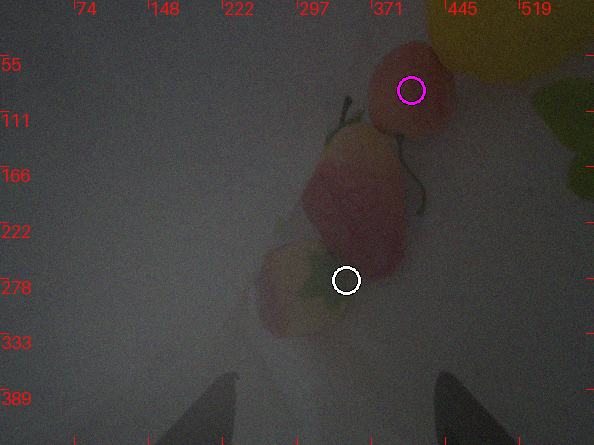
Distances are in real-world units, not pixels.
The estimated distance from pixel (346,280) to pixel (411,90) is 3.8 inches.
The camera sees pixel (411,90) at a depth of 4.6 inches.
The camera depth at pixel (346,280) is 6.1 inches.
